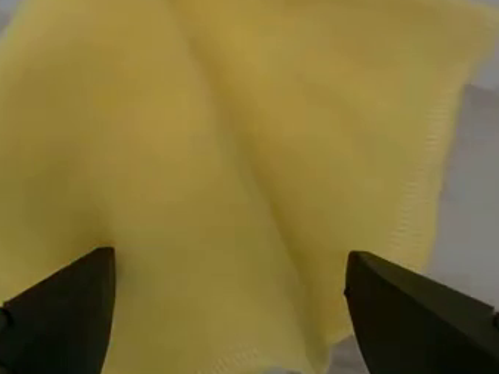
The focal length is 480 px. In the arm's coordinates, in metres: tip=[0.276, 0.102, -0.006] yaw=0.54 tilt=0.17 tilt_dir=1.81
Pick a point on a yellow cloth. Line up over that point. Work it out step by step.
Yellow cloth: at (188, 155)
Going straight down, the gripper lands at: (231, 262)
Gap right in the image ≈ -0.010 m
Gap up in the image ≈ 0.025 m
Image right, in the arm's axes = (cos(yaw), sin(yaw)) = (cos(0.54), sin(0.54)) = (0.858, 0.514)
Image up, in the arm's axes = (-sin(yaw), cos(yaw)) = (-0.514, 0.858)
Move = gap right × image right + gap up × image up = -0.010 × (0.858, 0.514) + 0.025 × (-0.514, 0.858) = (-0.021, 0.016) m
New position = tip + move = (0.276, 0.102) + (-0.021, 0.016) = (0.255, 0.118) m
Distance to move = √((-0.021)² + 0.016²) = 0.026 m
Lined up before the move (within 0.02 m)? 0.026 ≥ 0.02, so no
